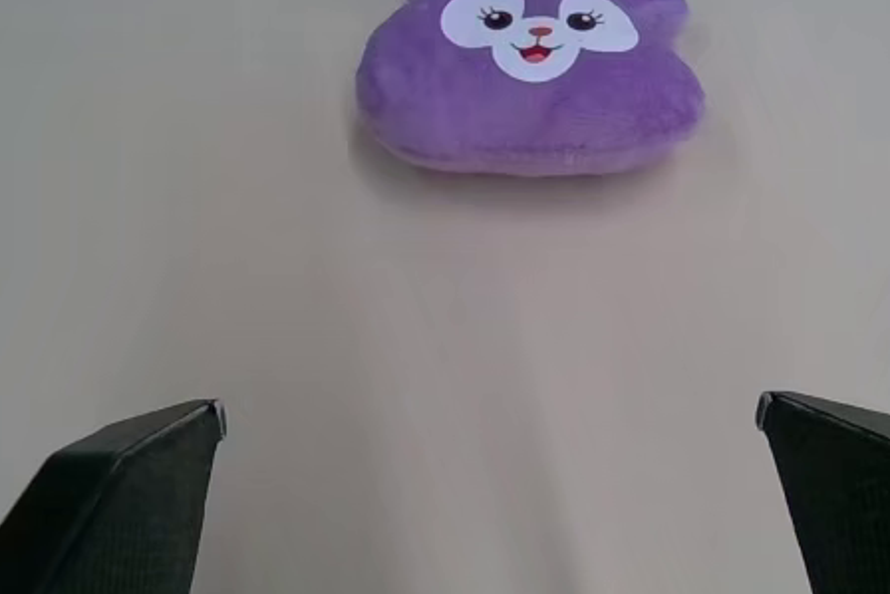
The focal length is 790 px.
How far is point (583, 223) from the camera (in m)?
0.249
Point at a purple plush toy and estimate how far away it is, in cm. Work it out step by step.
Pixel: (511, 66)
Opposite edges: (365, 58), (696, 79)
Apparent size = sqrt((696 - 365)**2 + (79 - 58)**2) = 332 px
Actual size ~ 9.6 cm
Distance = focal length * actual size / apparent size = 790 * 9.6 / 332 = 22.8 cm
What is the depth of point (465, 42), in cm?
22.6
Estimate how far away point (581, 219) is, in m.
0.249
